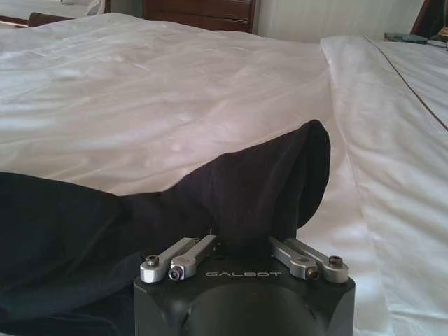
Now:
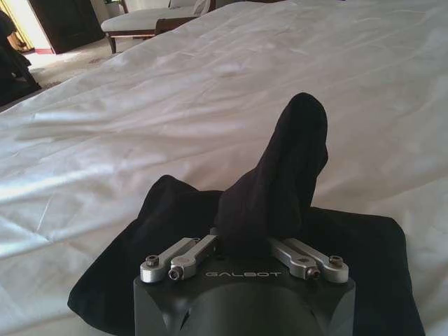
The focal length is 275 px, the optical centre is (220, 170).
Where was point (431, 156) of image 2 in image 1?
[183, 154]
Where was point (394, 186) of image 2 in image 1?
[146, 174]
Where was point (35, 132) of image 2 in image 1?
out of view
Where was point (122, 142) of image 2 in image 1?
out of view
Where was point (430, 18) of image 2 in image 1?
[250, 57]
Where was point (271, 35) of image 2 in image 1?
[126, 49]
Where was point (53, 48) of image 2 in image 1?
out of view
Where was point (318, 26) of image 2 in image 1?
[170, 48]
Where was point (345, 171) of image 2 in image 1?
[117, 163]
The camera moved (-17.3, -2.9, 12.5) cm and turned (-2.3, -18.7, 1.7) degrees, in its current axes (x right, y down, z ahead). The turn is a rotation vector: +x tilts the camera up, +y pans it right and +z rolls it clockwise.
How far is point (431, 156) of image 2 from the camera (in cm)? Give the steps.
Match in image 1: (183, 154)
Lens distortion: small
With the camera's turn undone = (183, 154) rotated by (2.3, 18.7, -1.7) degrees = (273, 142)
Parallax in x = 273 - 431 = -158 px
Pixels from centre = 273 - 220 = 53 px
Depth = (focal length * move right - pixels from centre * move ahead) / parallax = (275 * (-17.3) - 53 * 12.5) / (-158) = (-4757.5 - 662.5) / (-158) = -5420 / (-158) = 34.3 cm
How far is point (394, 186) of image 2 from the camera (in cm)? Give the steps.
Match in image 1: (146, 174)
Lens distortion: small
With the camera's turn undone = (146, 174) rotated by (2.3, 18.7, -1.7) degrees = (237, 164)
Parallax in x = 237 - 394 = -157 px
Pixels from centre = 237 - 220 = 17 px
Depth = (focal length * move right - pixels from centre * move ahead) / parallax = (275 * (-17.3) - 17 * 12.5) / (-157) = (-4757.5 - 212.5) / (-157) = -4970 / (-157) = 31.7 cm
